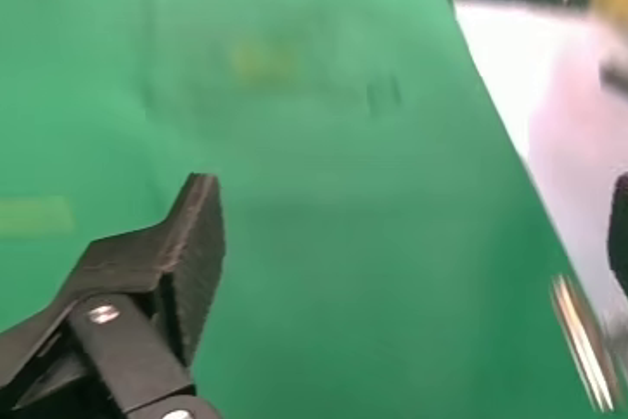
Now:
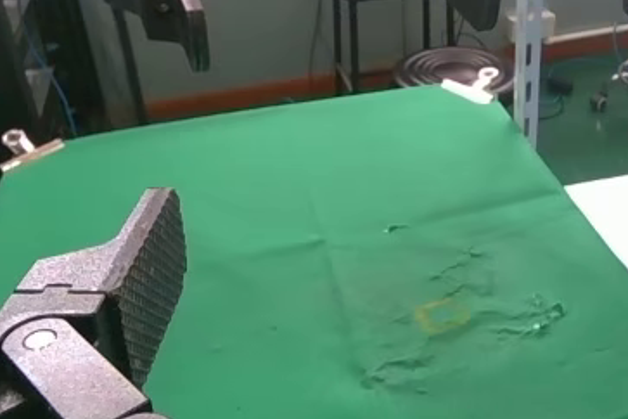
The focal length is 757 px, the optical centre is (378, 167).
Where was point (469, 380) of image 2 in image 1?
[272, 129]
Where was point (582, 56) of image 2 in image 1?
out of view
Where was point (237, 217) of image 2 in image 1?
out of view
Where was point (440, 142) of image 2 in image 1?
out of view
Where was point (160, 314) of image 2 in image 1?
on the gripper
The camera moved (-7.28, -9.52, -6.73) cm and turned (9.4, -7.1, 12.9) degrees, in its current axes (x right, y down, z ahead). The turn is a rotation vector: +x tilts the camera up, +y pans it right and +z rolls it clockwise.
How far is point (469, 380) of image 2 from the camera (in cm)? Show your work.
Match in image 1: (272, 129)
Lens distortion: small
Without the rotation = (272, 129) rotated by (-9.4, 7.1, -12.9) degrees = (374, 267)
Shift in y = 267 - 380 = -113 px
Pixels from centre = 267 - 167 = 100 px
Depth = (focal length * move down - pixels from centre * move ahead) / shift = (757 * (-9.52) - 100 * (-6.73)) / (-113) = (-7206.64 - (-673)) / (-113) = -6533.64 / (-113) = 57.8 cm
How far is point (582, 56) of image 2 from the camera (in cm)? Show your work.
Match in image 1: out of view, so can't triangulate
Estimated depth ~ 284.5 cm
